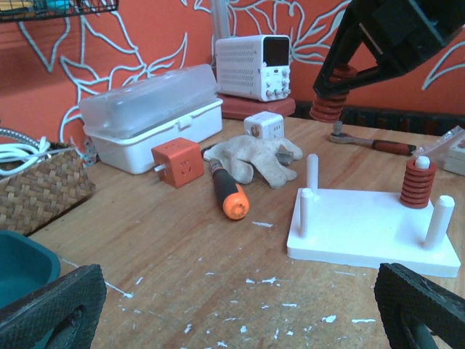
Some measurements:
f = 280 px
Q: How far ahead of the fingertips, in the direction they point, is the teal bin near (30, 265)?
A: 15.2 centimeters
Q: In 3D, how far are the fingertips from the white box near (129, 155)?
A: 44.9 centimeters
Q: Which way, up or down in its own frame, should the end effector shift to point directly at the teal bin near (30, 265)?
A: down
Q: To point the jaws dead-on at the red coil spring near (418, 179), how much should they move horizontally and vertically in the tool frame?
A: 19.9 centimeters to the right; 6.5 centimeters down
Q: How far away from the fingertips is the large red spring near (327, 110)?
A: 21.6 centimeters
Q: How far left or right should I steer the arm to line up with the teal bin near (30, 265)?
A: 22.0 centimeters to the left
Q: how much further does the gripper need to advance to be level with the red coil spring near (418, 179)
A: 21.1 centimeters
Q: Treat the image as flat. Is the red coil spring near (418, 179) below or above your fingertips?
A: above
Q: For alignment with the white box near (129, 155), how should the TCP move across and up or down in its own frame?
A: 19.4 centimeters to the left; 10.8 centimeters down
